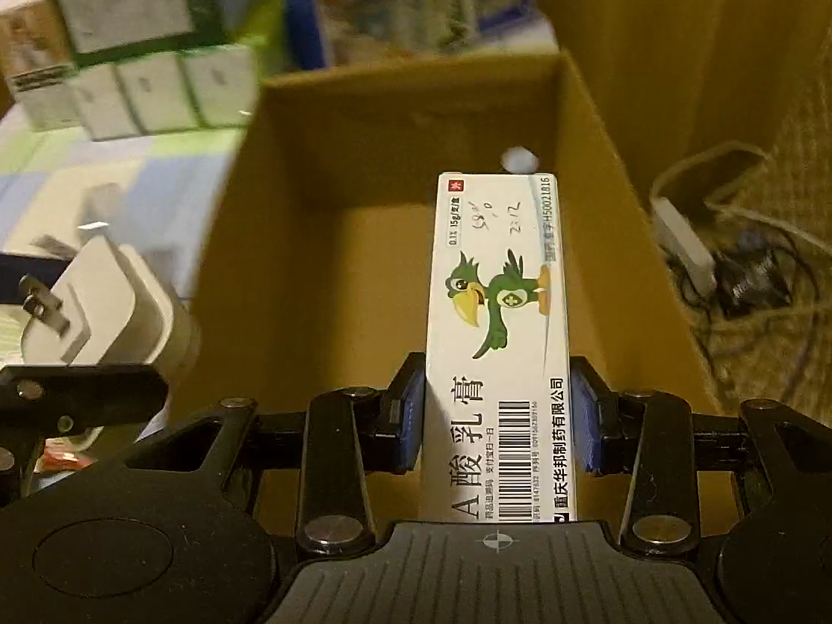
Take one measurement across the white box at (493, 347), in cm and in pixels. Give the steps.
Actual size ≈ 3.5 cm
Endpoints: (426, 347), (567, 347)
Apparent size = 567 - 426 = 141 px
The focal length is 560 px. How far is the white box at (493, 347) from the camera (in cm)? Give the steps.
Depth = focal length · actual size / apparent size = 560 · 3.5 / 141 = 13.9 cm
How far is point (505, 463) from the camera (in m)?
0.12
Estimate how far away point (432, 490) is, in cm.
11.9
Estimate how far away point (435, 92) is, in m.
0.38
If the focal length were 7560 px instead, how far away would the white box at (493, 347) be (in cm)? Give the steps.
Depth = focal length · actual size / apparent size = 7560 · 3.5 / 141 = 187.7 cm
